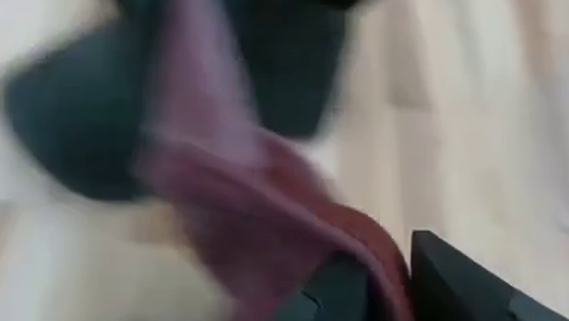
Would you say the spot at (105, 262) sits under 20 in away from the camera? Yep
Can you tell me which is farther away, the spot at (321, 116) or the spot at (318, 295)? The spot at (321, 116)
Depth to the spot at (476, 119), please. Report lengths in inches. 14.9 in
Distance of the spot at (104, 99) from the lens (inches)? 12.5 in
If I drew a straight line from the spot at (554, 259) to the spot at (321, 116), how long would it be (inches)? 8.0 in
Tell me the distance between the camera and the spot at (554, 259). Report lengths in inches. 13.0 in
